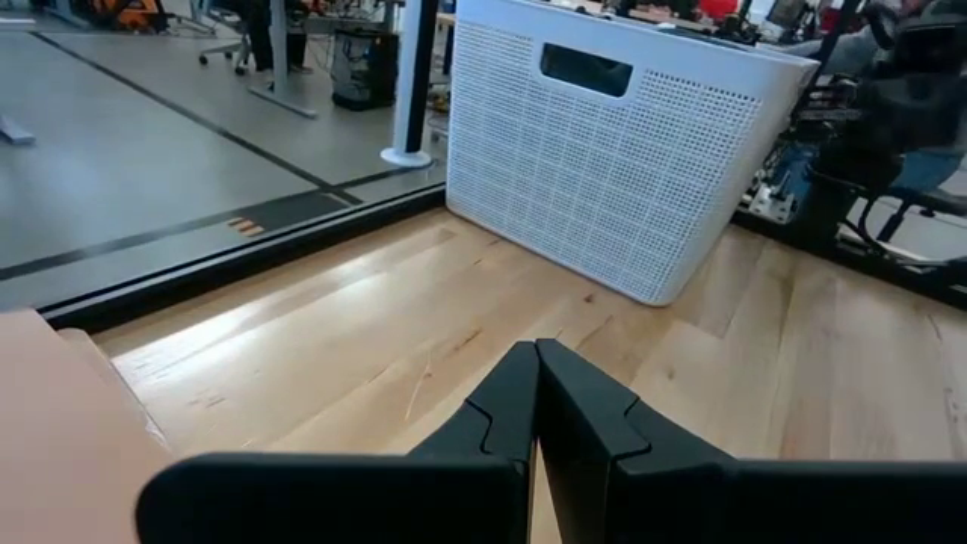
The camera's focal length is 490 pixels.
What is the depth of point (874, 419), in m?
0.373
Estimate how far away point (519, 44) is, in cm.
42.3
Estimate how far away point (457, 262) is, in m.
0.473
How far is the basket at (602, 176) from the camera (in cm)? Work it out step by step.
True size ≈ 28.1 cm
Edges: (451, 122), (747, 185)
Size in pixels = √((747 − 451)² + (185 − 122)²) = 303 px
Distance from the camera = focal length × true size / size in pixels = 490 × 28.1 / 303 = 45.4 cm
